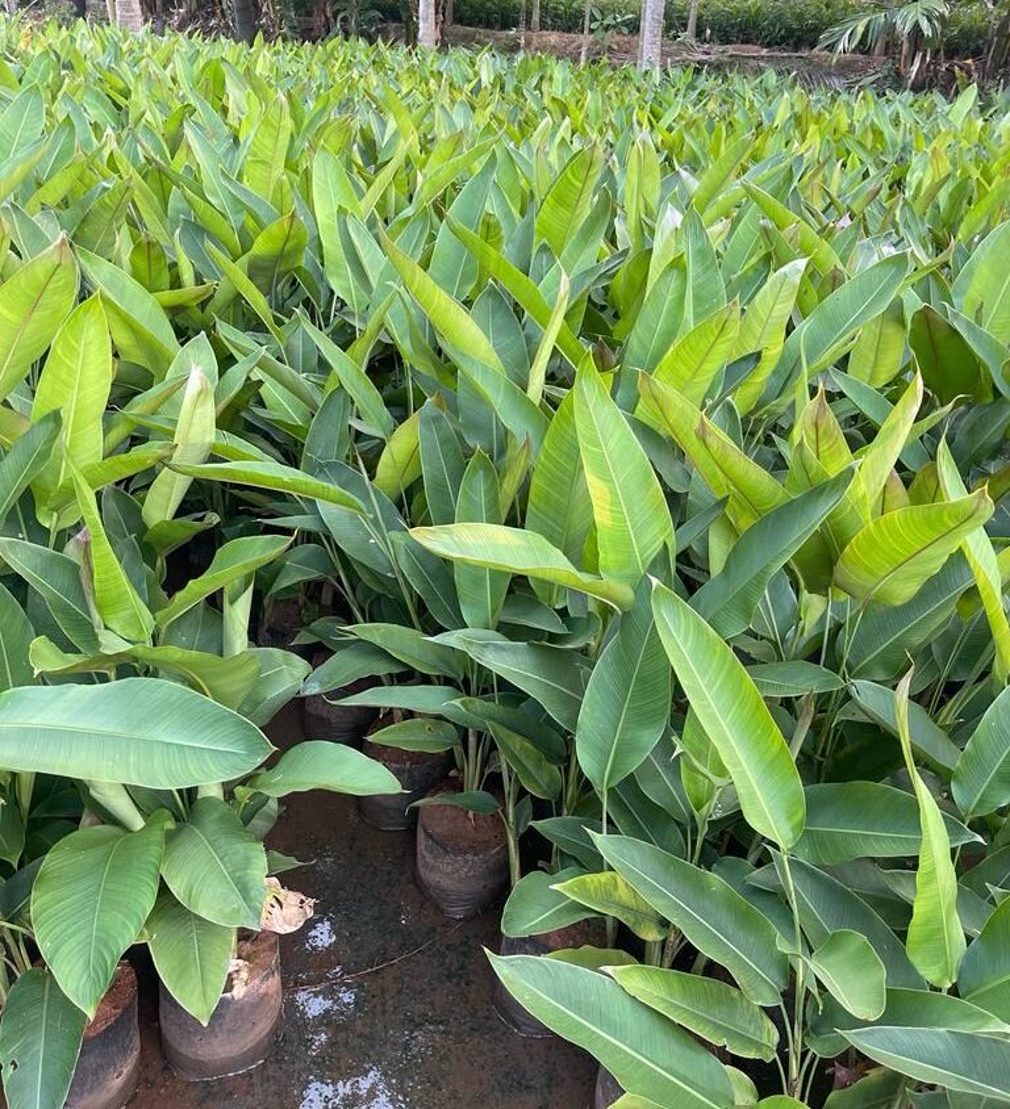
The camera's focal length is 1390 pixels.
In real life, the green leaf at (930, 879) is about thirty-two centimetres long.
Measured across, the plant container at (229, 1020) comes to sixteen centimetres.
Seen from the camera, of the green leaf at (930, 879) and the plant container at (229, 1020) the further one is the plant container.
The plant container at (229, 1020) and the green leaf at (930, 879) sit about eighty-nine centimetres from each other.
